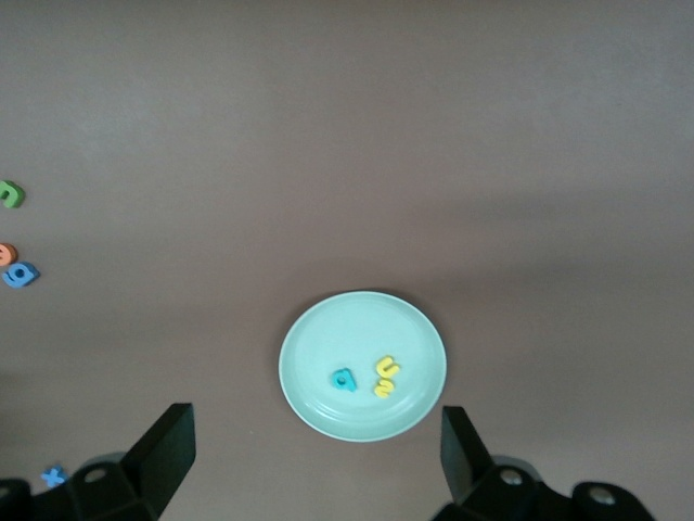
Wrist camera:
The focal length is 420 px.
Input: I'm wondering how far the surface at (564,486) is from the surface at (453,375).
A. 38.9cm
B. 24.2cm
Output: B
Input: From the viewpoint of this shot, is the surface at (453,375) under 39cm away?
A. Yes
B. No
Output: B
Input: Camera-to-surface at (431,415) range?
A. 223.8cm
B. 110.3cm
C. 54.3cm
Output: C
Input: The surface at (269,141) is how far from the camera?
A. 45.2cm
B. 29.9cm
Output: A
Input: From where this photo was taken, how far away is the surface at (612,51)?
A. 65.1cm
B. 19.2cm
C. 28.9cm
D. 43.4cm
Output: D
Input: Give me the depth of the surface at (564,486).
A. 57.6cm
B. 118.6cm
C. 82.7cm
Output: A
